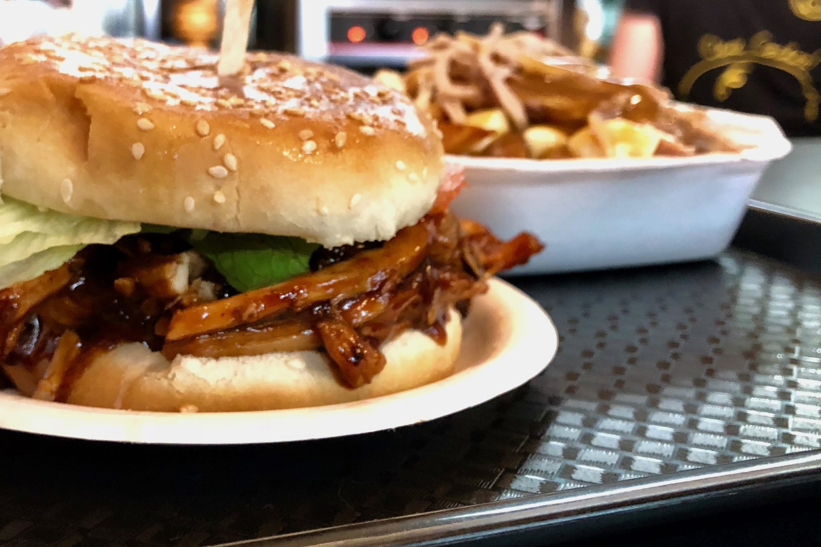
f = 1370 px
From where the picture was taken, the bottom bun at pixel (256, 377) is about 29cm away.
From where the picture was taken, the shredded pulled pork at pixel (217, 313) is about 29cm away.
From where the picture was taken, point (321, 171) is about 30cm away.
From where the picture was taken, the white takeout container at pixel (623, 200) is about 41cm away.
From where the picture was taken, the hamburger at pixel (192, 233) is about 31cm away.
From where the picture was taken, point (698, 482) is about 26cm away.
